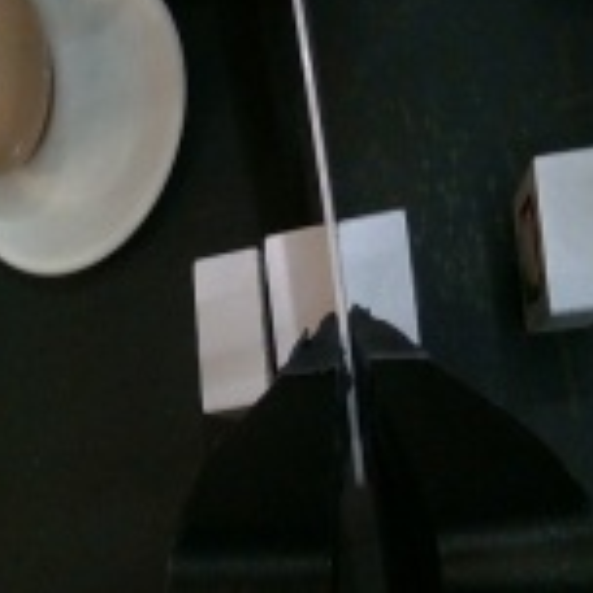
the spot at (189, 544) camera depth (cm) ... 7.3
measured depth of the sushi roll located at (290, 306) (cm) ... 20.3
the spot at (169, 232) camera distance (cm) ... 25.9
dist the spot at (154, 489) to the spot at (466, 134) (cm) ... 16.3
the spot at (154, 489) depth (from camera) (cm) ... 24.5
